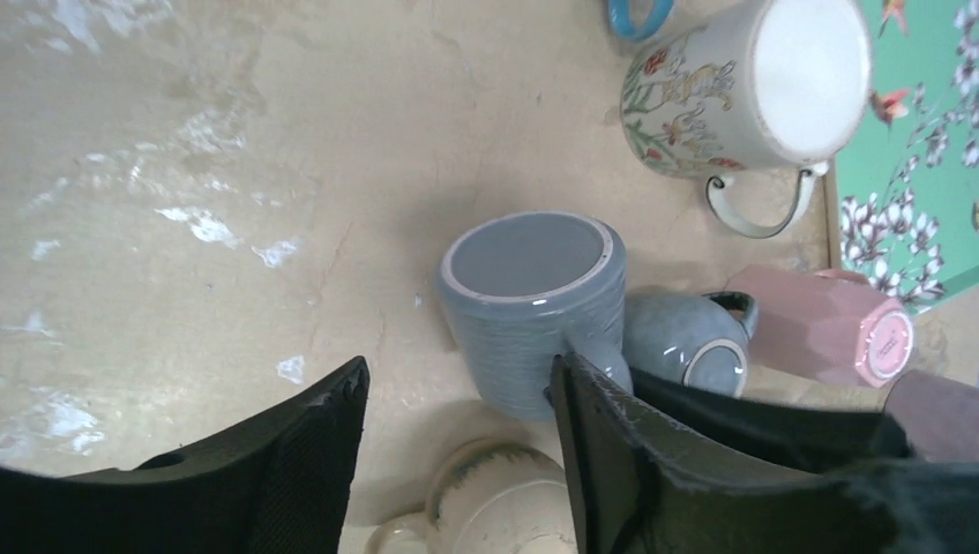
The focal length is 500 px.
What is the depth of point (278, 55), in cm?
27.0
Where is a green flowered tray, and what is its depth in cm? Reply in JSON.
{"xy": [905, 218], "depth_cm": 48.7}
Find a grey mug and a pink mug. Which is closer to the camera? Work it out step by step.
Grey mug: pixel (531, 270), depth ≈ 24.4 cm
Pink mug: pixel (834, 335), depth ≈ 33.1 cm
Depths: 24.4 < 33.1
Closer: grey mug
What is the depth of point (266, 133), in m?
0.273
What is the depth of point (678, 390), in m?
0.210
